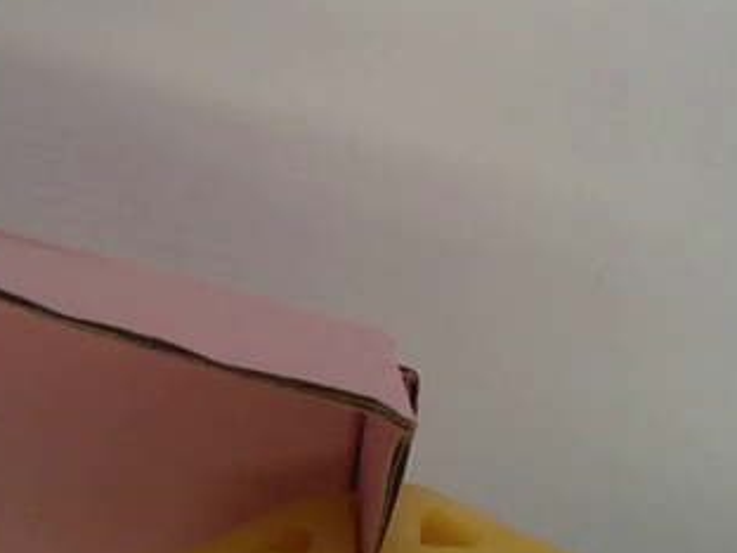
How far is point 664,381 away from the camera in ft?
0.72

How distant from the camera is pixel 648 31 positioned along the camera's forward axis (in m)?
0.26

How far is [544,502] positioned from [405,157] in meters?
0.09

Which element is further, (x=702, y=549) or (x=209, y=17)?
(x=209, y=17)

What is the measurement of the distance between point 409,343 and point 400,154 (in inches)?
1.96

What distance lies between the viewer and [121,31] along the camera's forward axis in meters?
0.23

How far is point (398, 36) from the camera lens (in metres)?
0.25

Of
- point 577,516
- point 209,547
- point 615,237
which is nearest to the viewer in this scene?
point 209,547

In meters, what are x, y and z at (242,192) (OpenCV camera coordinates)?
(-0.030, -0.020, 0.219)

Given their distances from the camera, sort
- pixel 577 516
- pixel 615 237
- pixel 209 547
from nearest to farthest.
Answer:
pixel 209 547 < pixel 577 516 < pixel 615 237

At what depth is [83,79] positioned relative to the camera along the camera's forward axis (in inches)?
8.79

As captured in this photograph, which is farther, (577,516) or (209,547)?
(577,516)

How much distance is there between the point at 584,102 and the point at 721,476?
0.10m

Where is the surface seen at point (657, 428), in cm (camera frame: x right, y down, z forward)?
(6.5, 3.4, 21.4)

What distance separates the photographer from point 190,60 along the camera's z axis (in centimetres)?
23.1

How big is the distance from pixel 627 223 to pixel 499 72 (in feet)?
0.17

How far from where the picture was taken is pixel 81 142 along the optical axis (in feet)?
0.71

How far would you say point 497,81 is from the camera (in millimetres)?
245

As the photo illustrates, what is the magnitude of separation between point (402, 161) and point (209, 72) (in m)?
0.05

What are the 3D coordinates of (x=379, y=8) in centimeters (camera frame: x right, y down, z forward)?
(0.3, -7.4, 24.8)

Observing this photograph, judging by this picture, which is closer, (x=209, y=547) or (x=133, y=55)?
(x=209, y=547)

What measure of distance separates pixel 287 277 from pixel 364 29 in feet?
0.25

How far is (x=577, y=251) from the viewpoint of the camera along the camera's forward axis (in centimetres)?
22.9
